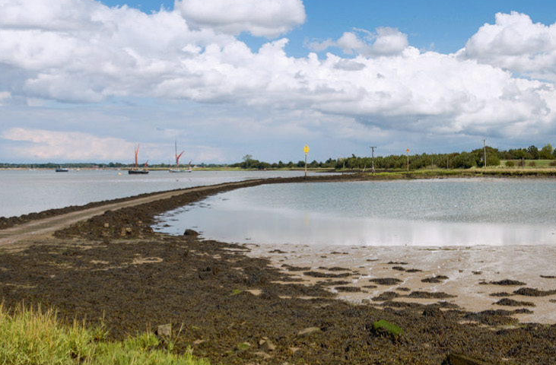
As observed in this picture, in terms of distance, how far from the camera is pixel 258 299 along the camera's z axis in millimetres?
14371

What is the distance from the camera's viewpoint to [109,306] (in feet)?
44.7

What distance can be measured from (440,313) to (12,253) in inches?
669

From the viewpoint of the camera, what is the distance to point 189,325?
37.8 ft

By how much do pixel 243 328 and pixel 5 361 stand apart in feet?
13.6

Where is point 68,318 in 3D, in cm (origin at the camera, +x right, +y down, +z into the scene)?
(-412, 278, 1252)

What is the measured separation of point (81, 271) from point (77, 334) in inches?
385

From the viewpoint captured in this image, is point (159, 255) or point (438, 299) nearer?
point (438, 299)

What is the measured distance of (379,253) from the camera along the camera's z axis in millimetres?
22053

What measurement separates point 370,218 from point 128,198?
91.0 ft

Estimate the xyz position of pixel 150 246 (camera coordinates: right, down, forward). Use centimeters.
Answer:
(-520, 279, 2569)

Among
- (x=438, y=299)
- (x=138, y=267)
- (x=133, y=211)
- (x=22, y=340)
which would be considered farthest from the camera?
(x=133, y=211)

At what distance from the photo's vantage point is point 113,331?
11.1m

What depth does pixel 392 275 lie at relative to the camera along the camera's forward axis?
56.4 feet

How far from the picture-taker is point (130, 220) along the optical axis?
35.8 m

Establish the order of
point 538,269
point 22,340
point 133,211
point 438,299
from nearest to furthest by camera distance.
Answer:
point 22,340
point 438,299
point 538,269
point 133,211

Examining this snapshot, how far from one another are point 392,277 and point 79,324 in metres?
8.83

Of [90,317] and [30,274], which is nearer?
[90,317]

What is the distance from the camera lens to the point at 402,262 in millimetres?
19509

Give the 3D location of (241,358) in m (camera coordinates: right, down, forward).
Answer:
(-0.53, 2.87, 9.43)

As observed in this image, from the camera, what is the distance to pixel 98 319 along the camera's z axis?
39.9 feet

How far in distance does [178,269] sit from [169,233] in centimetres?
1266

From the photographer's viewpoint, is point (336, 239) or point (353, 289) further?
point (336, 239)
